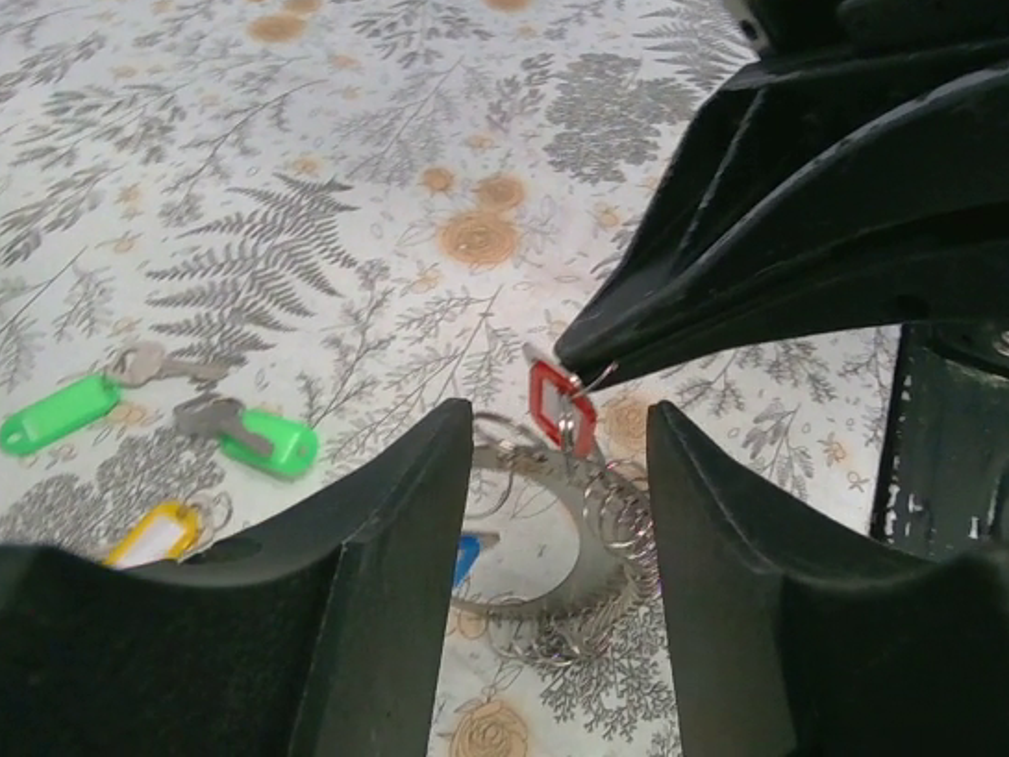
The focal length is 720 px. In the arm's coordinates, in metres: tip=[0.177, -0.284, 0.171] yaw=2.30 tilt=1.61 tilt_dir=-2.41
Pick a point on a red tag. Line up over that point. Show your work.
Red tag: pixel (554, 387)
Where the gripper would land: (519, 655)
Offset right in the image ≈ 0.002 m
Offset up in the image ≈ 0.021 m
Image right, in the arm's axes = (cos(yaw), sin(yaw)) = (cos(2.30), sin(2.30)) = (-0.666, 0.746)
Image up, in the arm's axes = (-sin(yaw), cos(yaw)) = (-0.746, -0.666)
Move = offset right × image right + offset up × image up = 0.002 × (-0.666, 0.746) + 0.021 × (-0.746, -0.666) = (-0.017, -0.012) m
Target = tip + move = (0.177, -0.284) + (-0.017, -0.012) = (0.160, -0.296) m
Length of the move = √((-0.017)² + (-0.012)²) = 0.021 m
Lined up to begin with (within 0.02 m)? 0.021 ≥ 0.02, so no
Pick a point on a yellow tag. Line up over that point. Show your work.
Yellow tag: pixel (167, 533)
Where the gripper would land: (519, 655)
Offset right in the image ≈ -0.139 m
Offset up in the image ≈ 0.038 m
Image right, in the arm's axes = (cos(yaw), sin(yaw)) = (cos(2.30), sin(2.30)) = (-0.666, 0.746)
Image up, in the arm's axes = (-sin(yaw), cos(yaw)) = (-0.746, -0.666)
Move = offset right × image right + offset up × image up = -0.139 × (-0.666, 0.746) + 0.038 × (-0.746, -0.666) = (0.064, -0.129) m
Target = tip + move = (0.177, -0.284) + (0.064, -0.129) = (0.241, -0.413) m
Length of the move = √(0.064² + (-0.129)²) = 0.144 m
Lined up to begin with (within 0.02 m)? 0.144 ≥ 0.02, so no
